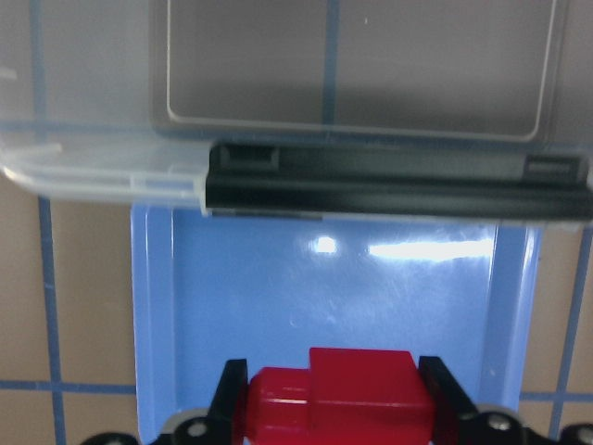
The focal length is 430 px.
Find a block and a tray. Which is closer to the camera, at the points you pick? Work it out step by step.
Block: at (338, 398), depth ≈ 13.2 cm
Tray: at (324, 287), depth ≈ 38.0 cm
Compare the depths: 13.2 < 38.0
Closer: block
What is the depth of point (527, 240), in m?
0.361
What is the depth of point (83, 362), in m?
0.387
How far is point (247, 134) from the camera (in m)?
0.354
